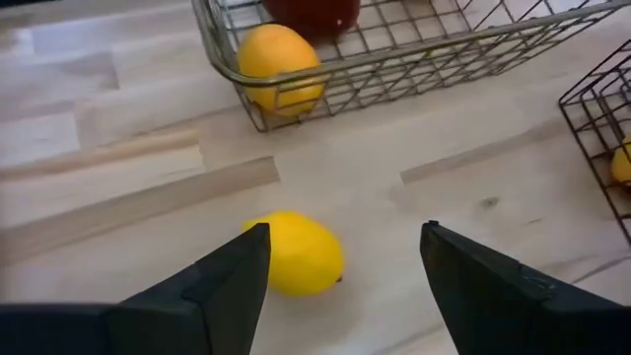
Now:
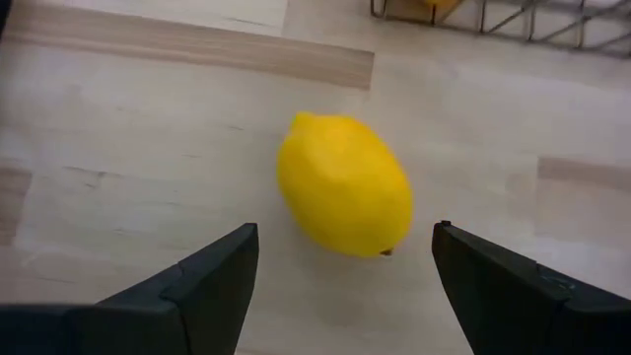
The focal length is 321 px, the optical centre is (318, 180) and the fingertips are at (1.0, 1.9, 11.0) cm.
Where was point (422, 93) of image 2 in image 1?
[314, 166]
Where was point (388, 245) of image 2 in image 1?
[338, 274]
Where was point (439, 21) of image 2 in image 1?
[305, 118]
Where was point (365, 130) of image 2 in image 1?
[290, 213]
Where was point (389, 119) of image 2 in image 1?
[301, 193]
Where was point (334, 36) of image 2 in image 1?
[241, 156]
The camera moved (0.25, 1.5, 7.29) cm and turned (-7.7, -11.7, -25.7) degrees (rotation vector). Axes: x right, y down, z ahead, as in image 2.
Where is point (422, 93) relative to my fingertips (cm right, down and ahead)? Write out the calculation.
Same point in image 1: (314, 166)
Lens distortion: small
With the camera's turn undone = (314, 166) rotated by (7.7, 11.7, 25.7) degrees = (395, 137)
Shift in y = 137 - 93 = 44 px
Pixels from centre = 137 - 180 = -43 px
Depth = (focal length · move down - pixels from centre · move ahead) / shift = (321 · 1.5 - (-43) · 7.29) / 44 = (481.5 - (-313.47)) / 44 = 794.97 / 44 = 18.1 cm
Right of the camera = (x - centre x) · depth / focal length = (422 - 318) · 18.1 / 321 = 5.9 cm
Down from the camera = (y - centre y) · depth / focal length = (93 - 180) · 18.1 / 321 = -4.9 cm
Offset = (right, down, depth) - fingertips = (5.9, -4.9, 18.1) - (1.0, 1.9, 11.0) = (4.9, -6.8, 7.1) cm
Between the fingers? no
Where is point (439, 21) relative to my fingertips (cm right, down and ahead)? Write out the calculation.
Same point in image 1: (305, 118)
Lens distortion: small
With the camera's turn undone = (305, 118) rotated by (7.7, 11.7, 25.7) degrees = (410, 87)
Shift in y = 87 - 21 = 66 px
Pixels from centre = 87 - 180 = -93 px
Depth = (focal length · move down - pixels from centre · move ahead) / shift = (321 · 1.5 - (-93) · 7.29) / 66 = (481.5 - (-677.97)) / 66 = 1159.47 / 66 = 17.6 cm
Right of the camera = (x - centre x) · depth / focal length = (439 - 318) · 17.6 / 321 = 6.6 cm
Down from the camera = (y - centre y) · depth / focal length = (21 - 180) · 17.6 / 321 = -8.7 cm
Offset = (right, down, depth) - fingertips = (6.6, -8.7, 17.6) - (1.0, 1.9, 11.0) = (5.6, -10.6, 6.6) cm
Between the fingers? no
